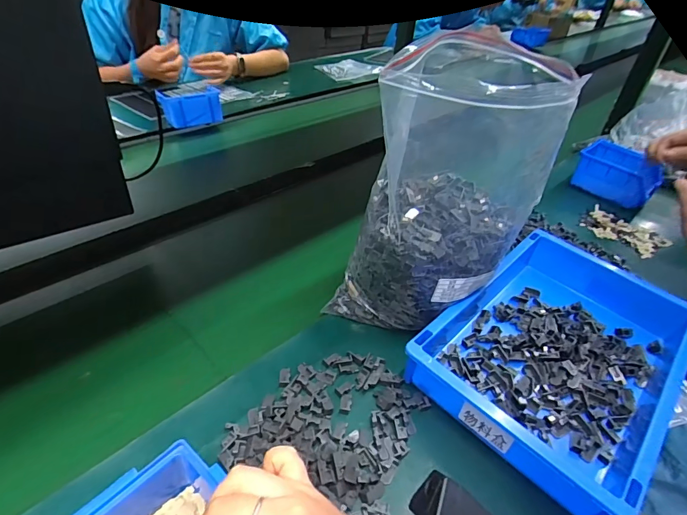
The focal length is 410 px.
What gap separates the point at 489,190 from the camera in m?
0.47

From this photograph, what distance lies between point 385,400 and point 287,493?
0.648 feet

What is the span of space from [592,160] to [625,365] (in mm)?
477

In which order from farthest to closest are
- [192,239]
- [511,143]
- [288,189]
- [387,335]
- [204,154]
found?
[204,154] > [288,189] > [192,239] > [387,335] > [511,143]

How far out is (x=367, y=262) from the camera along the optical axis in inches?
17.76

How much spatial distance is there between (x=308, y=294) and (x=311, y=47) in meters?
1.35

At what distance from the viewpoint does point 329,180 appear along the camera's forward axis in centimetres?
83.6

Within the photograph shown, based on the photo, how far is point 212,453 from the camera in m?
0.37

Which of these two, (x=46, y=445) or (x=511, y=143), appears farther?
(x=511, y=143)

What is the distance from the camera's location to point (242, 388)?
0.42 m

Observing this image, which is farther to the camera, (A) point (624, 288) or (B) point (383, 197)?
(A) point (624, 288)

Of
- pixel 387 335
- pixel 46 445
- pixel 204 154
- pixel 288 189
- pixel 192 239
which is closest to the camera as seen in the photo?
pixel 46 445

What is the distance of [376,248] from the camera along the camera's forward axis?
42.7 cm

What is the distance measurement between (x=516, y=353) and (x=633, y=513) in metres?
0.19

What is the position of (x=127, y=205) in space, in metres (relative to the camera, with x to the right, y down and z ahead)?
(-0.320, -0.077, 0.605)

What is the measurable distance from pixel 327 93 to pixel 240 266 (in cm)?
71.8

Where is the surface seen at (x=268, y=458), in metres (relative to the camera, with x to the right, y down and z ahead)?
(-0.048, 0.129, 0.261)

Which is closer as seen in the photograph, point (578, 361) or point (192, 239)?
point (578, 361)

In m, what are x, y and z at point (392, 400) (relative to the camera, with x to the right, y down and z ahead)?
(0.051, 0.147, 0.421)

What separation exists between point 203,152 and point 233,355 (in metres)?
0.64

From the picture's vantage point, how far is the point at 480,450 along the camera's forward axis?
392mm

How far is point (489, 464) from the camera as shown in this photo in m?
0.39

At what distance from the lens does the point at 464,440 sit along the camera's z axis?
1.309ft
